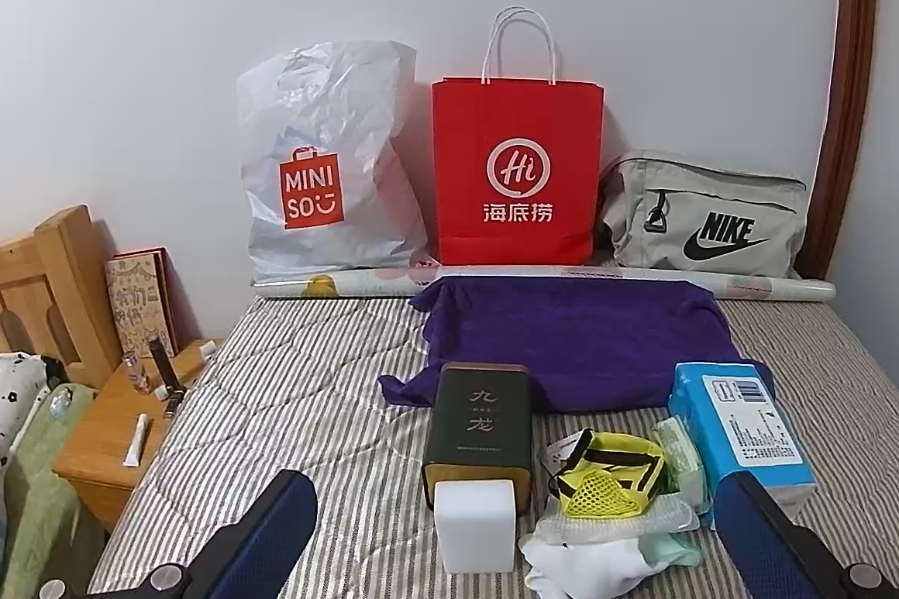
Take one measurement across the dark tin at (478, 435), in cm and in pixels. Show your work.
Physical size ~ 7.9 cm
Edge pixels: (428, 433), (532, 438)
Apparent size = sqrt((532 - 428)**2 + (438 - 433)**2) = 104 px
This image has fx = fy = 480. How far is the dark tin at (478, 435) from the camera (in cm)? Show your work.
Depth = focal length * physical size / apparent size = 480 * 7.9 / 104 = 36.5 cm
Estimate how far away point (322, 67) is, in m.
0.50
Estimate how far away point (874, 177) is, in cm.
64.6
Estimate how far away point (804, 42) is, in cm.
61.8
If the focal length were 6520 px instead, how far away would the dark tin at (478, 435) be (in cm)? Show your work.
Depth = focal length * physical size / apparent size = 6520 * 7.9 / 104 = 495.3 cm
